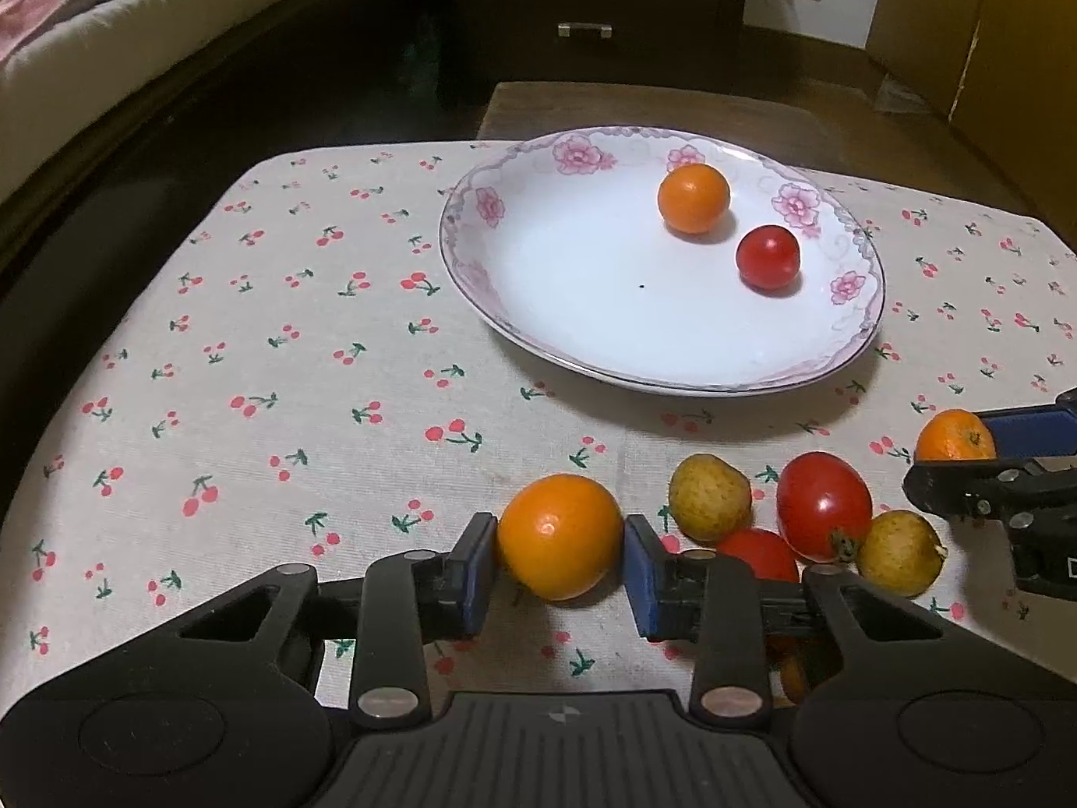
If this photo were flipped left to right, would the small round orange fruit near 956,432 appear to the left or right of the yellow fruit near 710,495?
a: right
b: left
b: left

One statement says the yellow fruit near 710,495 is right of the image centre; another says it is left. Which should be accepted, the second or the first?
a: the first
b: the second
a: the first

